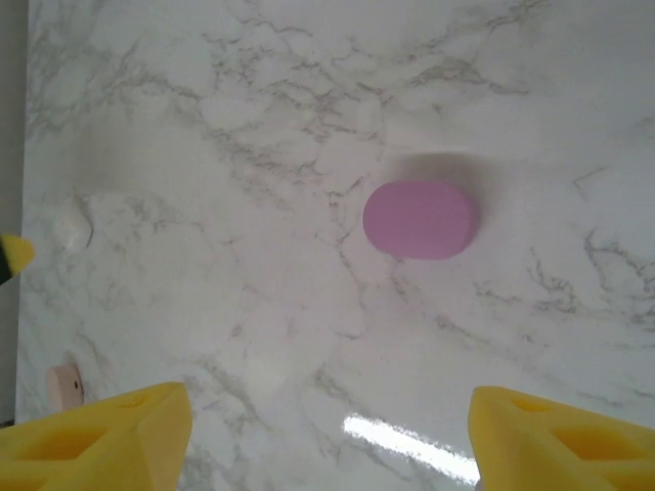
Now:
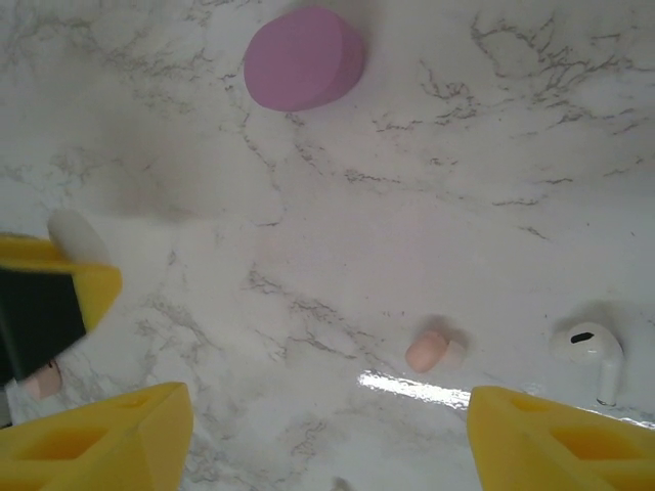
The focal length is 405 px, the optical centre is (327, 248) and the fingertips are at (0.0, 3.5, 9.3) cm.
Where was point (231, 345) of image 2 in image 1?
[281, 428]
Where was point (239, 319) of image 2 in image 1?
[296, 408]
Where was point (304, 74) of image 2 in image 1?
[425, 238]
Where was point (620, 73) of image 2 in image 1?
out of view
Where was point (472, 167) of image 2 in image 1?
[563, 354]
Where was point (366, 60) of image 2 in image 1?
[478, 230]
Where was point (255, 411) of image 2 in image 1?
out of view
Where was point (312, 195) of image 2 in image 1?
[398, 326]
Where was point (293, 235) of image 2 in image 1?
[370, 353]
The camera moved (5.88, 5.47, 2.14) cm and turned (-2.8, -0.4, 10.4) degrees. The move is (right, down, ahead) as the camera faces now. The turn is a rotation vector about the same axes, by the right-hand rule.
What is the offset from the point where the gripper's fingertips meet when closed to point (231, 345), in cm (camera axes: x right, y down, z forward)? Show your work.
Match in image 1: (281, 428)
Lens distortion: small
With the camera's turn undone = (281, 428) rotated by (2.8, 0.4, -10.4) degrees = (316, 410)
Disparity in x = 316 − 231 = 85 px
Pixels from centre = 316 − 327 = -11 px
Depth = (focal length × move right − pixels from centre × move ahead) ÷ disparity = (405 × 5.88 − (-11) × 2.14) ÷ 85 = (2381.4 − (-23.54)) ÷ 85 = 2404.94 ÷ 85 = 28.3 cm
Right of the camera = (x − centre x) × depth ÷ focal length = (231 − 327) × 28.3 ÷ 405 = -6.7 cm
Down from the camera = (y − centre y) × depth ÷ focal length = (345 − 248) × 28.3 ÷ 405 = 6.8 cm
Offset = (right, down, depth) − fingertips = (-6.7, 6.8, 28.3) − (0.0, 3.5, 9.3) = (-6.7, 3.3, 19.0) cm
Between the fingers? no
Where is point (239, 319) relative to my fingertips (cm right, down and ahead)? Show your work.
Match in image 1: (296, 408)
Lens distortion: small
With the camera's turn undone = (296, 408) rotated by (2.8, 0.4, -10.4) degrees = (326, 388)
Disparity in x = 326 − 239 = 87 px
Pixels from centre = 326 − 327 = -1 px
Depth = (focal length × move right − pixels from centre × move ahead) ÷ disparity = (405 × 5.88 − (-1) × 2.14) ÷ 87 = (2381.4 − (-2.14)) ÷ 87 = 2383.54 ÷ 87 = 27.4 cm
Right of the camera = (x − centre x) × depth ÷ focal length = (239 − 327) × 27.4 ÷ 405 = -6.0 cm
Down from the camera = (y − centre y) × depth ÷ focal length = (319 − 248) × 27.4 ÷ 405 = 4.8 cm
Offset = (right, down, depth) − fingertips = (-6.0, 4.8, 27.4) − (0.0, 3.5, 9.3) = (-6.0, 1.3, 18.1) cm
Between the fingers? no
